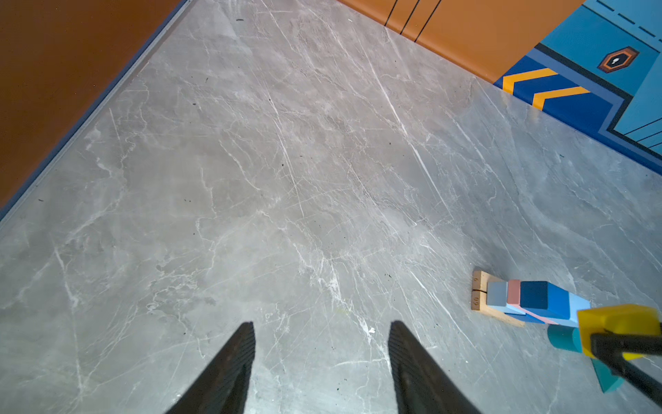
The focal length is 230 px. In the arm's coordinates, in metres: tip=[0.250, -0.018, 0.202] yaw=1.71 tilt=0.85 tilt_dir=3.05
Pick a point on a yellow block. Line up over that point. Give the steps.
Yellow block: at (594, 322)
Going straight down, the gripper lands at: (278, 310)
Offset right in the image ~ 0.213 m
Offset up in the image ~ -0.004 m
Image right, in the arm's axes = (cos(yaw), sin(yaw)) = (cos(1.71), sin(1.71)) = (-0.139, 0.990)
Image up, in the arm's axes = (-sin(yaw), cos(yaw)) = (-0.990, -0.139)
Move = offset right * image right + offset up * image up = 0.213 * (-0.139, 0.990) + (-0.004) * (-0.990, -0.139) = (-0.026, 0.211) m
New position = tip + move = (0.250, -0.018) + (-0.026, 0.211) = (0.224, 0.193) m
Distance to move = sqrt((-0.026)**2 + 0.211**2) = 0.213 m
Already lined up (within 0.02 m)? 0.213 >= 0.02, so no
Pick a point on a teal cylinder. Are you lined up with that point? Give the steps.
Teal cylinder: at (564, 335)
Going straight down, the gripper lands at: (278, 310)
Offset right in the image ~ 0.397 m
Offset up in the image ~ -0.036 m
Image right, in the arm's axes = (cos(yaw), sin(yaw)) = (cos(1.71), sin(1.71)) = (-0.139, 0.990)
Image up, in the arm's axes = (-sin(yaw), cos(yaw)) = (-0.990, -0.139)
Move = offset right * image right + offset up * image up = 0.397 * (-0.139, 0.990) + (-0.036) * (-0.990, -0.139) = (-0.020, 0.398) m
New position = tip + move = (0.250, -0.018) + (-0.020, 0.398) = (0.230, 0.380) m
Distance to move = sqrt((-0.020)**2 + 0.398**2) = 0.399 m
Lined up (within 0.02 m)? 0.399 >= 0.02, so no
